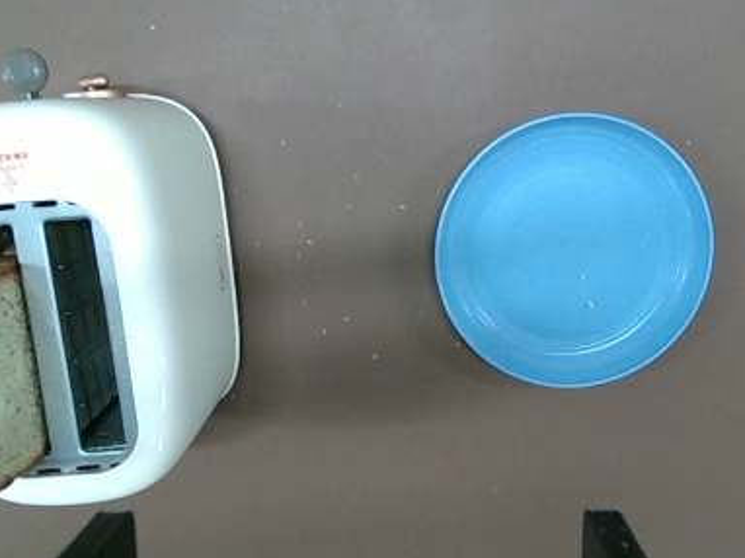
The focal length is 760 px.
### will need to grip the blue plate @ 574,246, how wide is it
0.198 meters.

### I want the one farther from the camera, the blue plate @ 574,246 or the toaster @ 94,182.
The blue plate.

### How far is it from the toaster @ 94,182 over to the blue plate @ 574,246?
0.329 meters.

